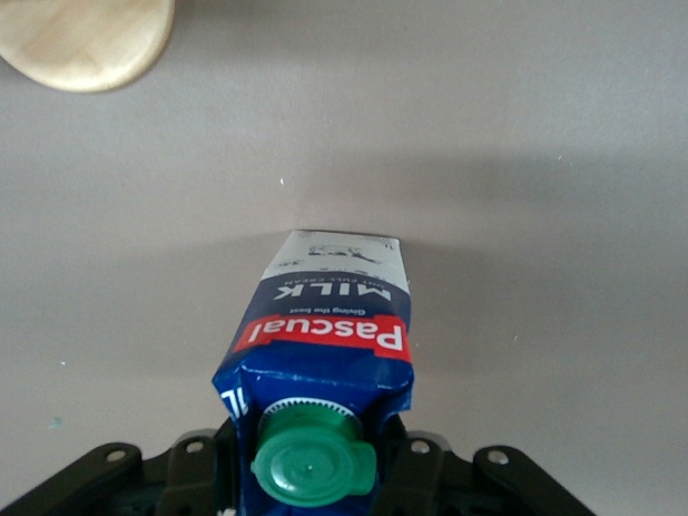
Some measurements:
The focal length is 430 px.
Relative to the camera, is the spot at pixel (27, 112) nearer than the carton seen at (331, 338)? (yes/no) no
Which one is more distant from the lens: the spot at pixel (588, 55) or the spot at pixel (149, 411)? the spot at pixel (149, 411)
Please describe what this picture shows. A black gripper is positioned around a blue and white Pascual milk carton with a green cap on a plain greyish surface, with part of a light wooden object visible in the upper left corner.
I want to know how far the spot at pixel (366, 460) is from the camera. 0.12 m
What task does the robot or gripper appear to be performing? Grasping a milk carton
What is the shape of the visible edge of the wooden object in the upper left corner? Its visible edge is rounded.
